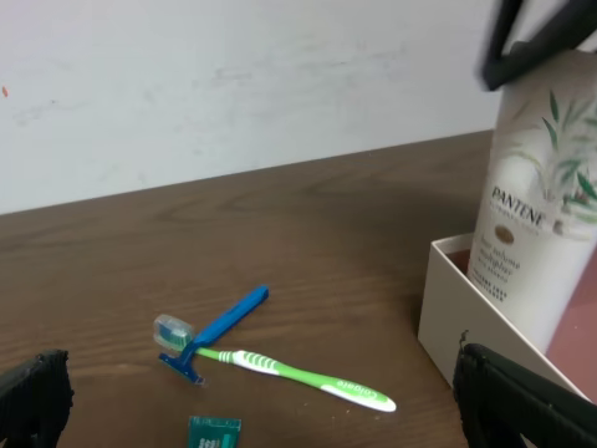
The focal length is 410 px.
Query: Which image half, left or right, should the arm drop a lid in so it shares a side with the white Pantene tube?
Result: right
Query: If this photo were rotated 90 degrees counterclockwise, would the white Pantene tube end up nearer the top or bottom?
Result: top
